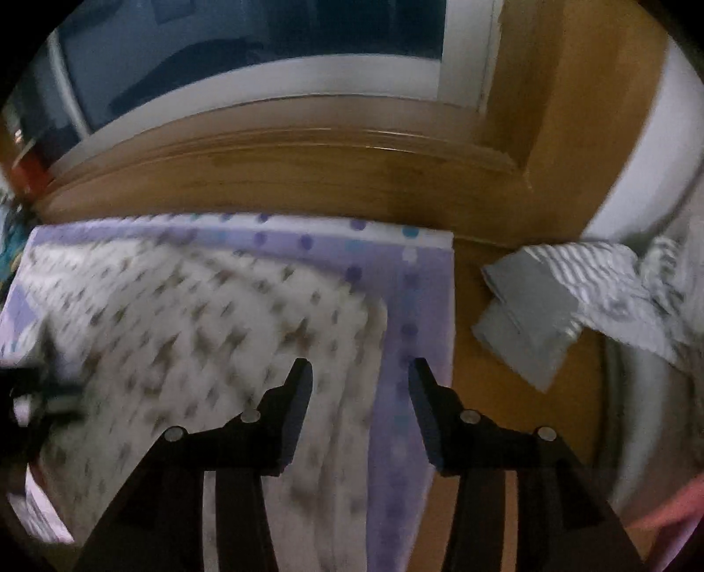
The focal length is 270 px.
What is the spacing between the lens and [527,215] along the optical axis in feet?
0.646

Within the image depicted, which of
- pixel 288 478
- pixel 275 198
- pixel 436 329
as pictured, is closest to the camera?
pixel 288 478

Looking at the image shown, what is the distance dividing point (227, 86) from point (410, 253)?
1.053ft

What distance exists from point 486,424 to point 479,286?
156 mm

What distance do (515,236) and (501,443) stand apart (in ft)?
0.688

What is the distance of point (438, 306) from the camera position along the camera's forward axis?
18.8 centimetres

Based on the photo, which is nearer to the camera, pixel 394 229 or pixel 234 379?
pixel 234 379

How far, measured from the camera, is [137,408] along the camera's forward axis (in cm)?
14.6

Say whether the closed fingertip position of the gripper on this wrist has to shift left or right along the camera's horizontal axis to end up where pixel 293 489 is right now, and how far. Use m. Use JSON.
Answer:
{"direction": "left", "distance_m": 0.036}

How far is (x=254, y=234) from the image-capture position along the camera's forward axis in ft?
0.754

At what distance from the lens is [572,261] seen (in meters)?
0.176

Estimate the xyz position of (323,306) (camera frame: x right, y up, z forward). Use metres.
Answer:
(-0.022, -0.007, 0.189)

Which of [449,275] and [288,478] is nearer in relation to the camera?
[288,478]

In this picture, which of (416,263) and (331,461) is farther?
(416,263)

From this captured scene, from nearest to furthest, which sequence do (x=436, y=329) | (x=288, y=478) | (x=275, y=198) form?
(x=288, y=478)
(x=436, y=329)
(x=275, y=198)

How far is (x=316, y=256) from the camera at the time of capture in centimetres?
21.6

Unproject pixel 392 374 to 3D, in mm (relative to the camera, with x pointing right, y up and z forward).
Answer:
(24, -50, 167)

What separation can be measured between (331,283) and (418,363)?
102 millimetres

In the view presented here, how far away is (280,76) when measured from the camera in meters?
0.232

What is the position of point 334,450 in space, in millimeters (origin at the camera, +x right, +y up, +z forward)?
(-12, -89, 138)

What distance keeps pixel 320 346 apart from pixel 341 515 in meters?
0.110

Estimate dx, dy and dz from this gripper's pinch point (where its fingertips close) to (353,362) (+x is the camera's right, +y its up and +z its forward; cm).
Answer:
(-0.2, -0.5, 3.9)

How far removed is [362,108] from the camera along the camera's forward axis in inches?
8.66

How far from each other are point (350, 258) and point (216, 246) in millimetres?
132

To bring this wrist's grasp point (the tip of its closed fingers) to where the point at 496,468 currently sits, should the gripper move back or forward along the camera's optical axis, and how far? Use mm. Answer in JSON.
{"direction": "back", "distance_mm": 73}

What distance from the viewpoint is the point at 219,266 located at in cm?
21.2

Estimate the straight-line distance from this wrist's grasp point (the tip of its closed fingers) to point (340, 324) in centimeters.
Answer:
5.6
